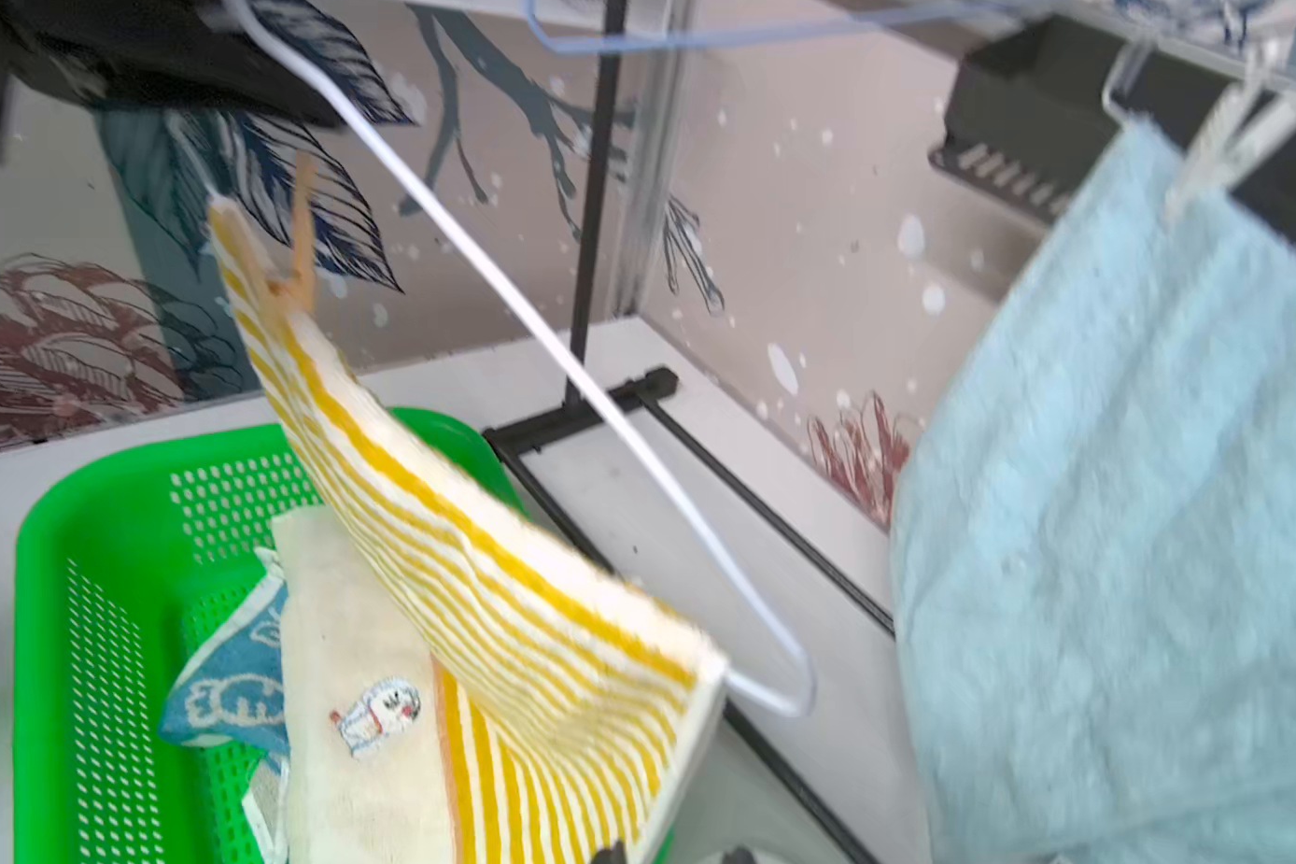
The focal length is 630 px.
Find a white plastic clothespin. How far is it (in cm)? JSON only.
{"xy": [1233, 146], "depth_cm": 27.5}
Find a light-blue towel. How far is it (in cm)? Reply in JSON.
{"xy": [1233, 625], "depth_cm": 26.6}
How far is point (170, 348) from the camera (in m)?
0.596
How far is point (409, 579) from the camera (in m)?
0.270
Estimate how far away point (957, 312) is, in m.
0.608
